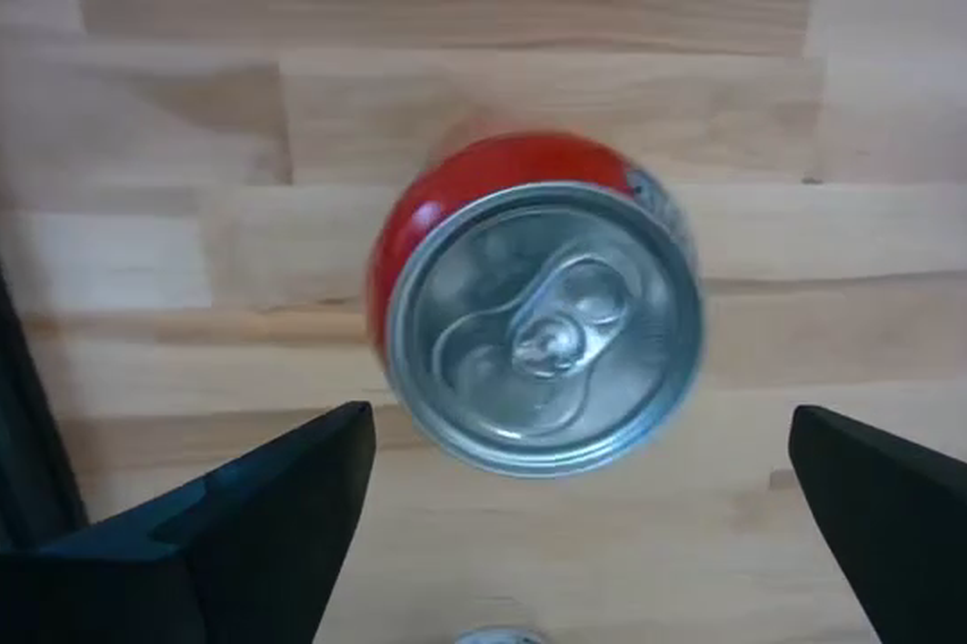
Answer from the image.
Prompt: Would you say the end effector should go up or down, in its camera view, to point directly at the can at (536, 306)?
A: down
B: up
Response: B: up

Prompt: Find the left/right offset of the can at (536, 306) relative to the tips of the gripper.
Response: left by 0.4 inches

